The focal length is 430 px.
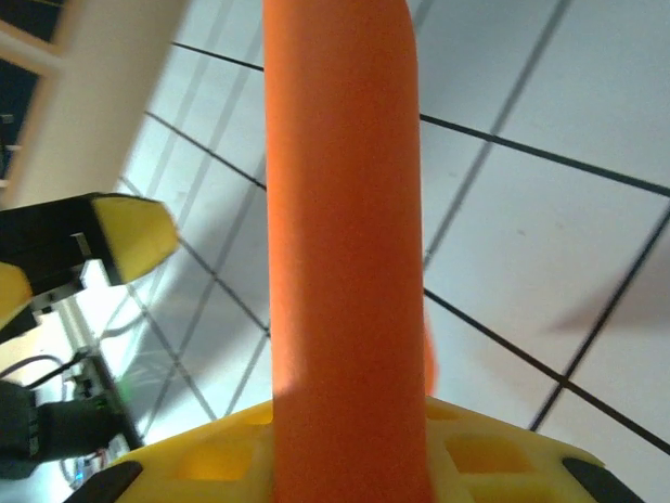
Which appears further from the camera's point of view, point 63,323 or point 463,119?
point 63,323

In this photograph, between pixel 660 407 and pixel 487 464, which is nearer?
pixel 487 464

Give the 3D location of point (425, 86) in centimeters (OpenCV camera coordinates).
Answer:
(6.2, -11.4, 29.5)

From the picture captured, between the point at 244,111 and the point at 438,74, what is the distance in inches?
8.70

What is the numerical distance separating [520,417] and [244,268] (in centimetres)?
25.9

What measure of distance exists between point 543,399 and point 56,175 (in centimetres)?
69.5

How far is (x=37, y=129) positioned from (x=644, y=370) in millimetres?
727

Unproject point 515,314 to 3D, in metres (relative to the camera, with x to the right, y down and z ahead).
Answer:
(0.097, 0.034, 0.227)

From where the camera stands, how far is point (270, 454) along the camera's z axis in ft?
0.213

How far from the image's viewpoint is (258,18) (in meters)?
0.454

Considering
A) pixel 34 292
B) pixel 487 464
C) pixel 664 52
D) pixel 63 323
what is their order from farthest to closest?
1. pixel 63 323
2. pixel 34 292
3. pixel 664 52
4. pixel 487 464

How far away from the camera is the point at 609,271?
0.664ft

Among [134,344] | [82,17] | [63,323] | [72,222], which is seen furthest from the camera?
[63,323]

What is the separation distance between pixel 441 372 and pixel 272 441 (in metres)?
0.198

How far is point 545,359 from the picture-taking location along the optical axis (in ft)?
0.700

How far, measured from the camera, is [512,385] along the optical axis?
0.726ft

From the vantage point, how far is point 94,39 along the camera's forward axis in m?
0.593

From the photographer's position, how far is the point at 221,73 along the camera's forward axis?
0.485 m

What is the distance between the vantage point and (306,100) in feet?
0.183

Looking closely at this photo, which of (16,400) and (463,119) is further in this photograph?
(16,400)

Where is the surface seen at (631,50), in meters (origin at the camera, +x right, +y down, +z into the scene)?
(0.150, -0.101, 0.214)

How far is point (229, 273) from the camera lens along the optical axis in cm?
40.4

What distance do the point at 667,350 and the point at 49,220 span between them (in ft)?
1.104
